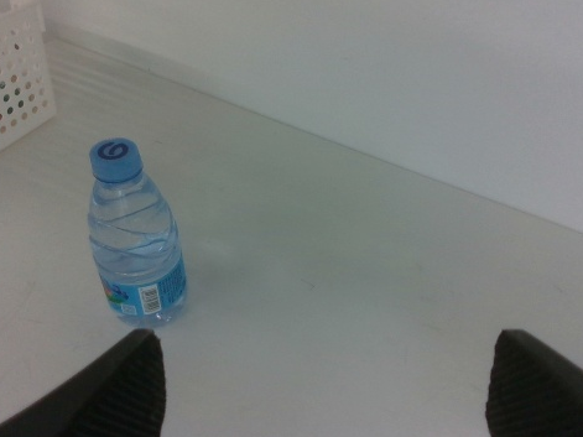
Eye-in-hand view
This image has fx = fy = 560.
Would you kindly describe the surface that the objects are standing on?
A plain, pale, flat surface
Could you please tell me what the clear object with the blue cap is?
A plastic water bottle
Between the spot at (116, 358) and the spot at (17, 47), how much farther out is the latter? A rough figure will do. Tell me briefly.
About 49 centimetres further away.
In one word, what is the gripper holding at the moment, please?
Nothing
Could you figure out which of the bottle at (136, 243) and the spot at (286, 230) is farther away? Tell me briefly.
I think the spot at (286, 230).
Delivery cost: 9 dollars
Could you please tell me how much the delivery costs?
The delivery costs 9 dollars.
Say the depth of the spot at (108, 289). A rough figure will do. Tell me briefly.
Its depth is about 43 centimetres.
I'd like the distance from the camera to the spot at (215, 390). A rough figure will do. Tell me briefly.
Approximately 44 centimetres.
